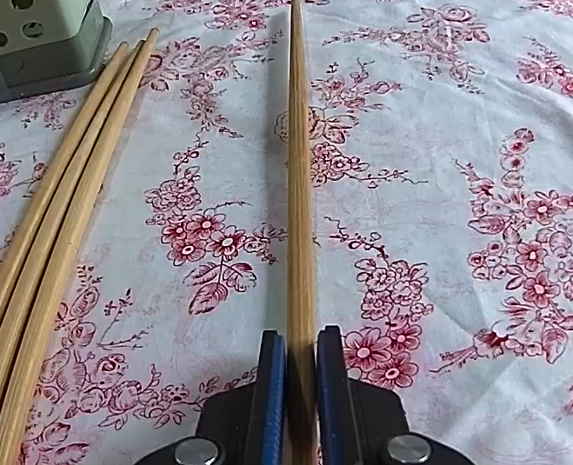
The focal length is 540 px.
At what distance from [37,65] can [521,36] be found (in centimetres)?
21.0

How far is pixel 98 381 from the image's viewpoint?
12.5 centimetres

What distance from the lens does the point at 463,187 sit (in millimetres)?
158

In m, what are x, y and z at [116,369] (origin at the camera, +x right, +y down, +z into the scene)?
(-0.043, 0.035, 0.127)

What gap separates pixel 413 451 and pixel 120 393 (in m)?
0.076

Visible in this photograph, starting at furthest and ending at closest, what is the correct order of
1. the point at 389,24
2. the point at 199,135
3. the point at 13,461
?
the point at 389,24 > the point at 199,135 > the point at 13,461

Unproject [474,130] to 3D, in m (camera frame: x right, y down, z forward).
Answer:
(0.064, -0.035, 0.174)

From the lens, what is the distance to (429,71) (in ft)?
0.647

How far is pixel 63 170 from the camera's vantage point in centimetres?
17.1

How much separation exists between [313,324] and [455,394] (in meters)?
0.038

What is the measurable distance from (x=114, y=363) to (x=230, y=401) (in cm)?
4.6

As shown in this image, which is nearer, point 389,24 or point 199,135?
point 199,135

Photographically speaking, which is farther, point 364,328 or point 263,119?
point 263,119

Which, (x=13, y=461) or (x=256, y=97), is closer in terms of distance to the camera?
(x=13, y=461)

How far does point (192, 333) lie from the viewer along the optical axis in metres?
0.133

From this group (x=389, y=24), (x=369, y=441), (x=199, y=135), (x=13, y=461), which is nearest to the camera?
(x=369, y=441)

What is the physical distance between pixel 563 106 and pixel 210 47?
14.5 cm

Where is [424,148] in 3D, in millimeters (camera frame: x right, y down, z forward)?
(45, -27, 170)

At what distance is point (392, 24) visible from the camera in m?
0.221

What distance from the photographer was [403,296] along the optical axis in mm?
135

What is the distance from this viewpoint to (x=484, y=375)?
11.9 cm

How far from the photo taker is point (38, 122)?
0.637 feet

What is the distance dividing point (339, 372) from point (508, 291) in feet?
0.192
